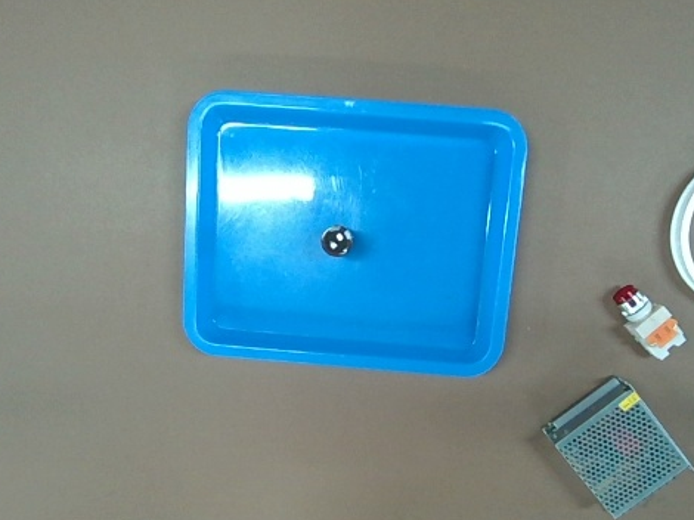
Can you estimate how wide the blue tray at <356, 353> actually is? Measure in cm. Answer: Approximately 33.2 cm.
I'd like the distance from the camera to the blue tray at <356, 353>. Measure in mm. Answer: Approximately 600 mm.
